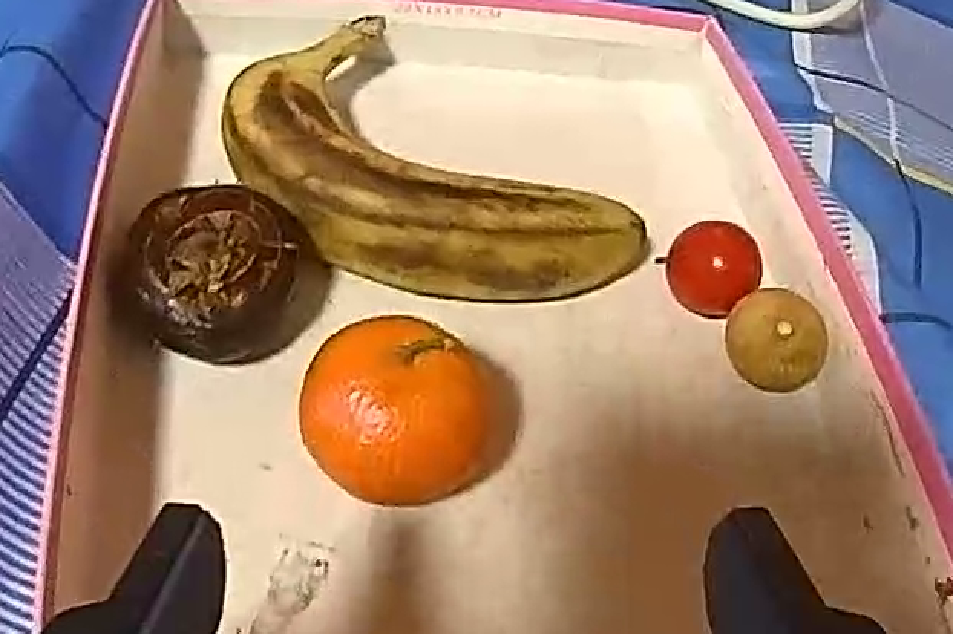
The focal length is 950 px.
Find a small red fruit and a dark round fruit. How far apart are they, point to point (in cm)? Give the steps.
Small red fruit: at (714, 265), depth ≈ 23.7 cm
Dark round fruit: at (213, 270), depth ≈ 20.3 cm
Difference in the image plane ≈ 12.0 cm
Depth difference = 23.7 - 20.3 = 3.4 cm
Distance = sqrt(difference in the image plane^2 + depth difference^2) = sqrt(12.0^2 + 3.4^2) = 12.5 cm
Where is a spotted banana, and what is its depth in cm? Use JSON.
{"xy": [423, 201], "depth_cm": 22.4}
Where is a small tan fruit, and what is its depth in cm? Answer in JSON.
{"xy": [776, 339], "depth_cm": 22.1}
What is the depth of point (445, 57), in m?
0.304
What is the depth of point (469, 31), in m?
0.300
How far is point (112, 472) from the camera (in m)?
0.184
